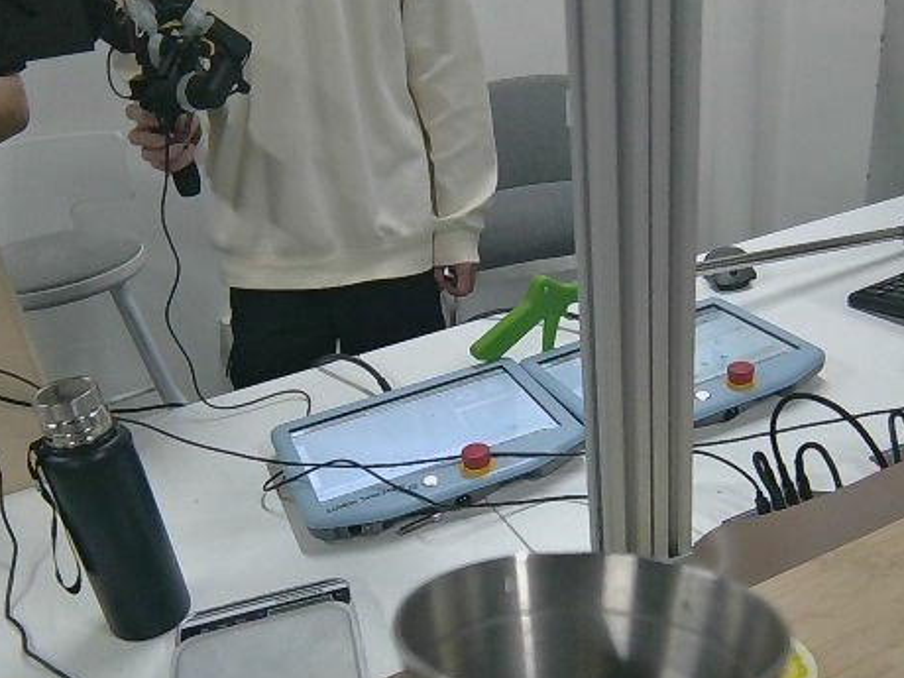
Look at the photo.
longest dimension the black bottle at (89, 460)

About 23 cm, I think.

